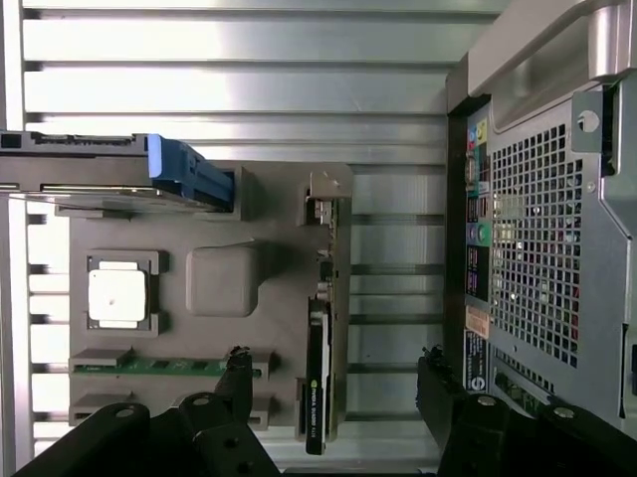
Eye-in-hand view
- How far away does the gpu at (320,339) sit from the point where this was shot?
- Looks like 9.0 inches.
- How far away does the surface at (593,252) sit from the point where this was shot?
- Looks like 6.2 inches.
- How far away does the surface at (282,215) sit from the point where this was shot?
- Looks like 11.9 inches.
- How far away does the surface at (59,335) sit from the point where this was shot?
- Looks like 12.2 inches.
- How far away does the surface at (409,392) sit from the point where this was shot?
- Looks like 12.3 inches.
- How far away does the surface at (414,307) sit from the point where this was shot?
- Looks like 12.2 inches.
